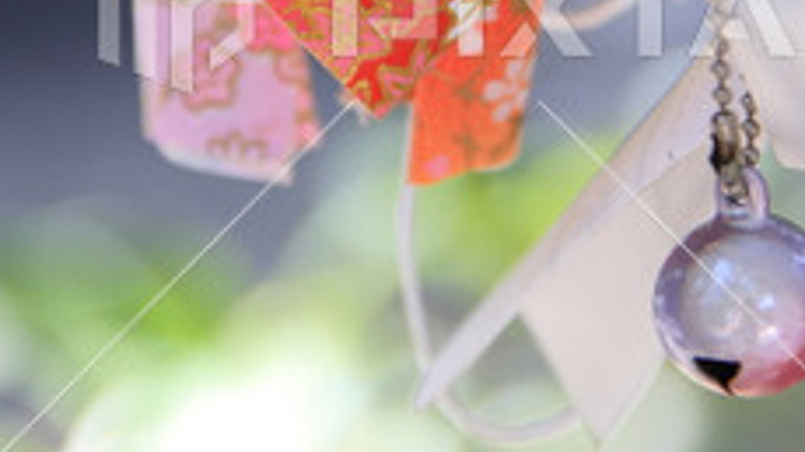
Which has more distance from the camera: the small bell or the white cord loop near x=428, y=352? Use a full sentence.

For the white cord loop near x=428, y=352 versus the small bell, the deeper object is the white cord loop.

How far off is the metal chain from whoever took this picture? Use a full sentence.

From the lens, the metal chain is about 0.143 m away.

Could you work out the distance between the white cord loop near x=428, y=352 and the metal chain near x=726, y=117? Use a full sentence.

The segment joining the white cord loop near x=428, y=352 and the metal chain near x=726, y=117 has a length of 0.034 m.

The point at x=180, y=64 vs the point at x=785, y=5: is the first one farther from the camera? True or false?

true

Estimate depth: the point at x=229, y=75. Use a full sentence.

The point at x=229, y=75 appears at a camera distance of 0.179 m.

If I'm looking through this camera, how far away is the point at x=281, y=103? Use a full sentence.

Looking through the camera, the point at x=281, y=103 is about 0.180 m away.

